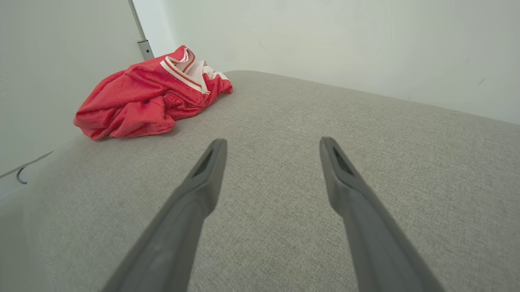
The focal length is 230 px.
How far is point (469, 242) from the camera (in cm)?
16.6
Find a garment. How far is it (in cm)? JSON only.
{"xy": [144, 97], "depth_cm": 35.7}
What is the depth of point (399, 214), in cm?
19.2
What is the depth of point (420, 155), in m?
0.249
